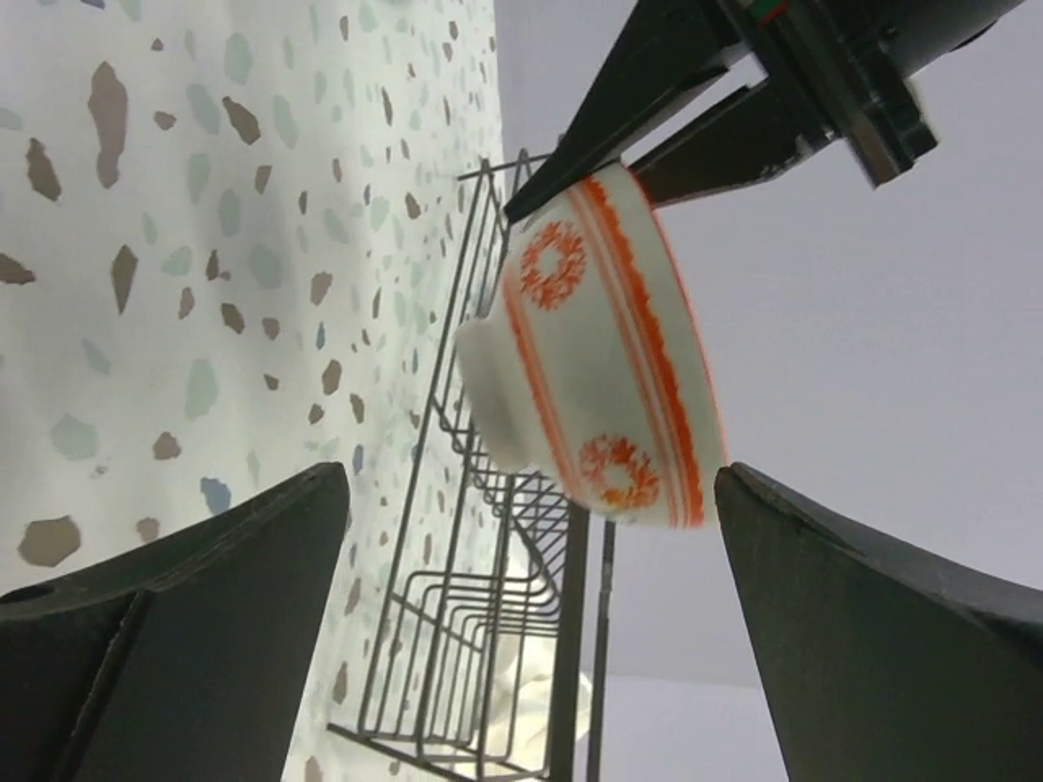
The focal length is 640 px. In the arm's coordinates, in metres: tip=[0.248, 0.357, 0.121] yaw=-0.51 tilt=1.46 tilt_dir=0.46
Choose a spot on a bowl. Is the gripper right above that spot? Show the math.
Bowl: pixel (589, 386)
Going straight down, the gripper lands at: (116, 473)
Error right in the image ≈ 0.014 m
Error up in the image ≈ 0.023 m
Image right, in the arm's axes = (cos(yaw), sin(yaw)) = (cos(-0.51), sin(-0.51)) = (0.873, -0.488)
Image up, in the arm's axes = (-sin(yaw), cos(yaw)) = (0.488, 0.873)
Move = error right × image right + error up × image up = 0.014 × (0.873, -0.488) + 0.023 × (0.488, 0.873) = (0.023, 0.013) m
Goal = tip + move = (0.248, 0.357) + (0.023, 0.013) = (0.271, 0.370) m
Distance to move = √(0.023² + 0.013²) = 0.026 m
Lined up (within 0.02 m)? 0.026 ≥ 0.02, so no
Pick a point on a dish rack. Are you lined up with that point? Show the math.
Dish rack: pixel (473, 611)
Going straight down, the gripper lands at: (116, 473)
Error right in the image ≈ 0.387 m
Error up in the image ≈ -0.126 m
Image right, in the arm's axes = (cos(yaw), sin(yaw)) = (cos(-0.51), sin(-0.51)) = (0.873, -0.488)
Image up, in the arm's axes = (-sin(yaw), cos(yaw)) = (0.488, 0.873)
Move = error right × image right + error up × image up = 0.387 × (0.873, -0.488) + (-0.126) × (0.488, 0.873) = (0.276, -0.299) m
Goal = tip + move = (0.248, 0.357) + (0.276, -0.299) = (0.524, 0.058) m
Distance to move = √(0.276² + (-0.299)²) = 0.407 m
Lined up (within 0.02 m)? 0.407 ≥ 0.02, so no
